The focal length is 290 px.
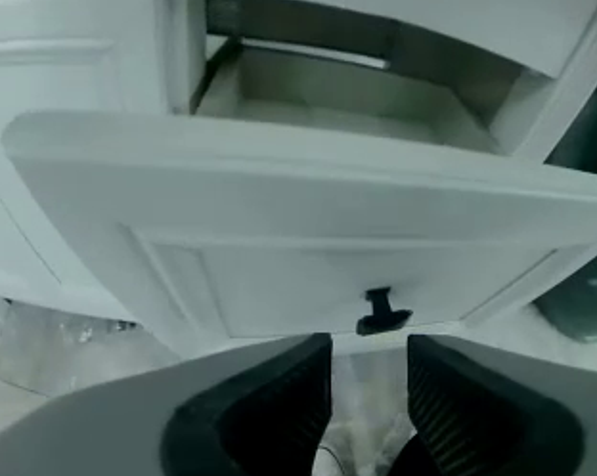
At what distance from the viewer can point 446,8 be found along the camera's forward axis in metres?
0.124

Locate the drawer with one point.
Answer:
[330, 215]

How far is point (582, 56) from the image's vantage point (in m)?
0.127

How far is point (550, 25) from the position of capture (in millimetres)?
118

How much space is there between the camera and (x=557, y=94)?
160mm

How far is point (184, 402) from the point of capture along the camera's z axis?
67mm

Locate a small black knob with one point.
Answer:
(381, 316)

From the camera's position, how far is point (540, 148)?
8.22 inches

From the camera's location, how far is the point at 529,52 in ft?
0.453

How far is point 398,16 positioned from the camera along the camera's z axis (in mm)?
132
